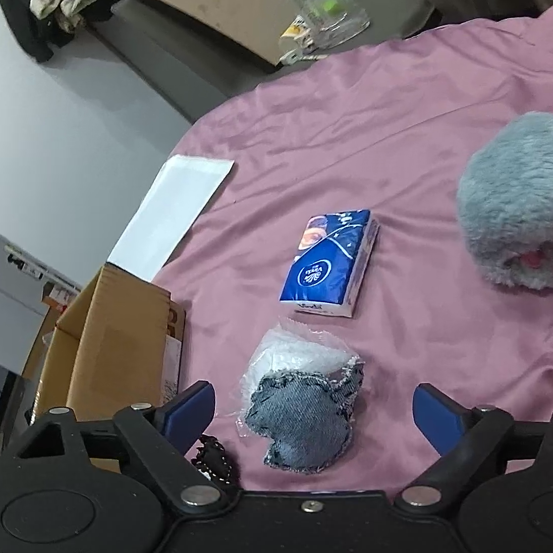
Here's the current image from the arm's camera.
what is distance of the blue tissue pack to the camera Approximately 23.5 centimeters.
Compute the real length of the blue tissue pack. Approximately 7.3 centimeters.
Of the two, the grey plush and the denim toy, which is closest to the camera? The grey plush.
